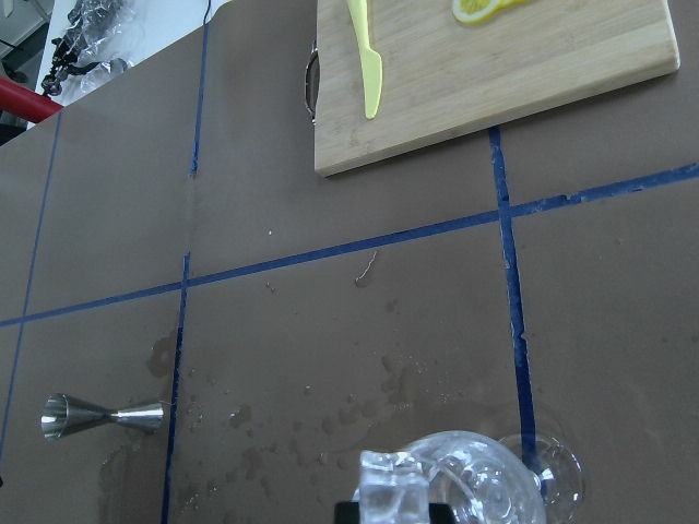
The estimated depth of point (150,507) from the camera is 22.4 inches.
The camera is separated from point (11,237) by 37.0 inches.
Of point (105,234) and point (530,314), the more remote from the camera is point (105,234).
